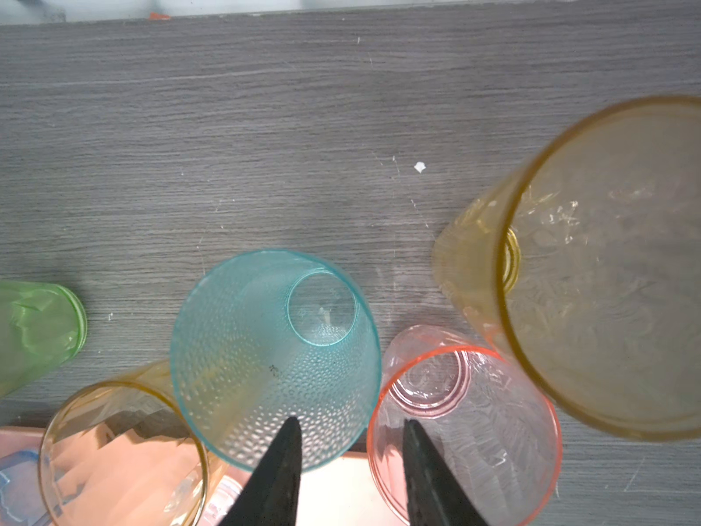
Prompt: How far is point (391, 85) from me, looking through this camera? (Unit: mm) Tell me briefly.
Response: Point (391, 85) lies at roughly 215 millimetres from the camera.

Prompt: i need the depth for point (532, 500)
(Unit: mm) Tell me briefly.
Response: The depth of point (532, 500) is 128 millimetres.

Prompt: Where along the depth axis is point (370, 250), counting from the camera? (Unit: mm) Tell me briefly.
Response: The z-distance from the camera to point (370, 250) is 218 millimetres.

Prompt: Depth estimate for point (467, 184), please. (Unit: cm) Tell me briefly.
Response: From the lens, point (467, 184) is about 21.2 centimetres away.

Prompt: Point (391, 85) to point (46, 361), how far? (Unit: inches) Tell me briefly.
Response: As the crow flies, point (391, 85) to point (46, 361) is 11.9 inches.

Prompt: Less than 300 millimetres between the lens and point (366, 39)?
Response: Yes

